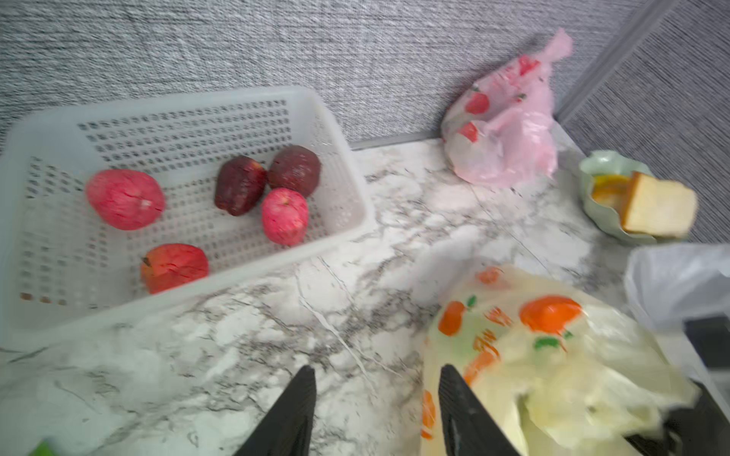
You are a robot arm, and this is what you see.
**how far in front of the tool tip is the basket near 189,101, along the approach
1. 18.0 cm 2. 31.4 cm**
2. 31.4 cm

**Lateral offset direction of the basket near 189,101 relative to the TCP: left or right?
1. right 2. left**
2. left

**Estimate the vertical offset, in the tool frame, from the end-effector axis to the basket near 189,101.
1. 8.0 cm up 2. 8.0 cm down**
1. 8.0 cm up

